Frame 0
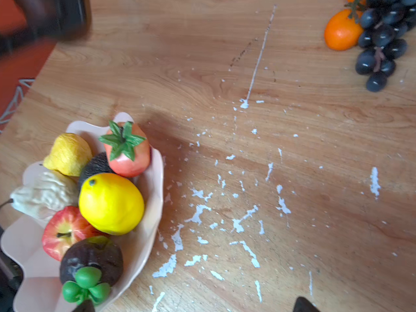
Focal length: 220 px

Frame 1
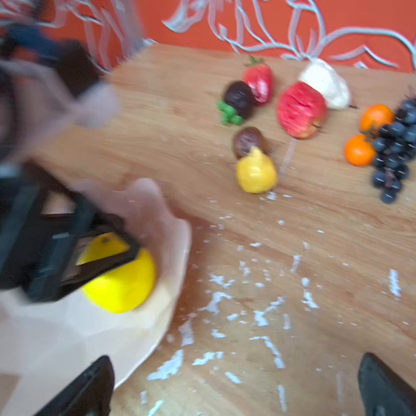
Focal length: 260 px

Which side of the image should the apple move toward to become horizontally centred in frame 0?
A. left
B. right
B.
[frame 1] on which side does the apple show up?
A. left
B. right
B.
